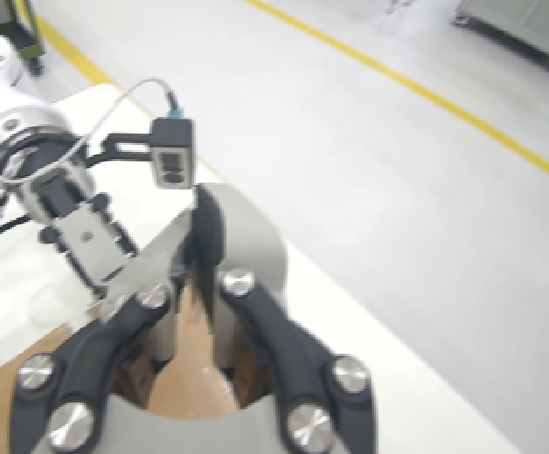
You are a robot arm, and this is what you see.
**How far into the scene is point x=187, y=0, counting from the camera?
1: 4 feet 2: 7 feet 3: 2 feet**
2

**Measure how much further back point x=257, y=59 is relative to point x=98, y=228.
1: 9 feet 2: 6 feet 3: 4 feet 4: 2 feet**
2

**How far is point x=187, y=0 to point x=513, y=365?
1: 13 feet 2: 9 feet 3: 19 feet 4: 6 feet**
2

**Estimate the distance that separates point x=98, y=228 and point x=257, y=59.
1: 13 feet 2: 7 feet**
2

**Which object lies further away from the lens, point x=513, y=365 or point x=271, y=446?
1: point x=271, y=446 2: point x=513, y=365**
2

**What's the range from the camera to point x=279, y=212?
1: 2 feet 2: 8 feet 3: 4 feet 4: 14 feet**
3

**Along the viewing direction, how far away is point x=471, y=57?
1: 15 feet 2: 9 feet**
2

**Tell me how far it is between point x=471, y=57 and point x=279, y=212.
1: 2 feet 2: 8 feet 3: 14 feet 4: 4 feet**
2

